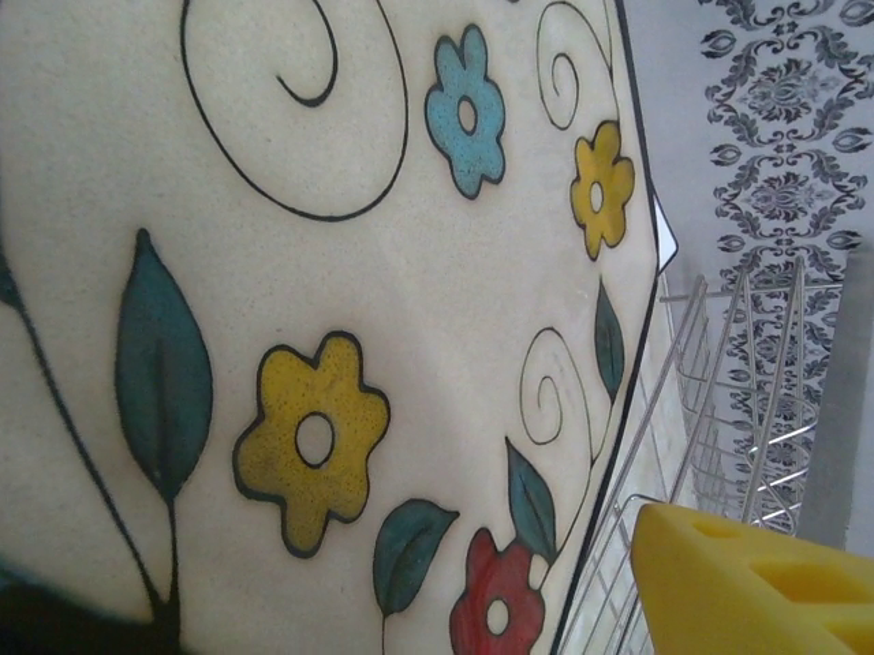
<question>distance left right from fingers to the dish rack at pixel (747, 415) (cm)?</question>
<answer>right: 25.0 centimeters</answer>
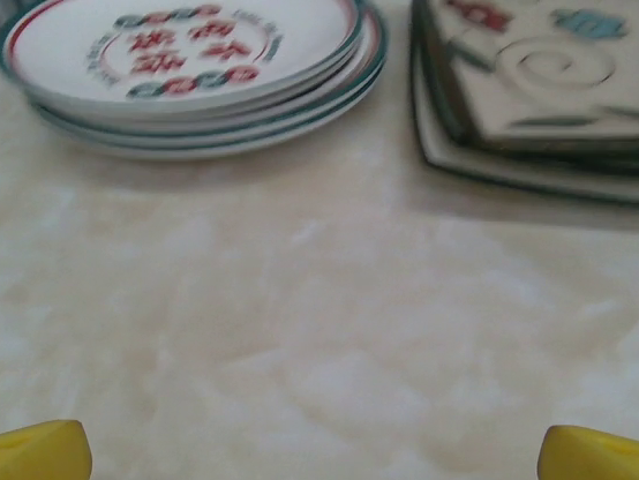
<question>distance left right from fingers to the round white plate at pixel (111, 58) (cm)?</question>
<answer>left: 10.5 centimeters</answer>
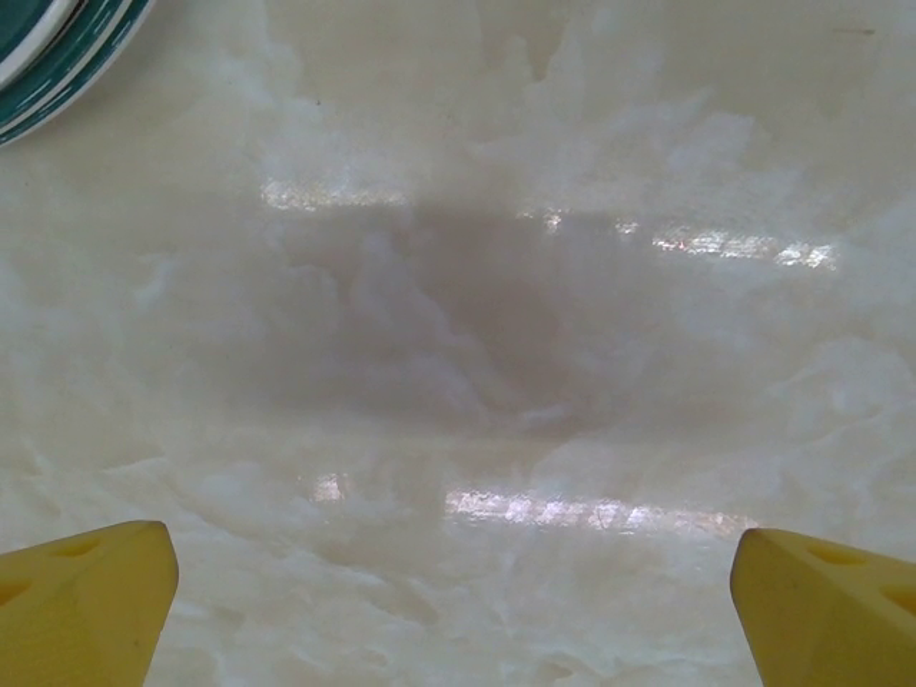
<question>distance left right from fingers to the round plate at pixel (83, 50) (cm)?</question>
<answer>left: 7.3 centimeters</answer>
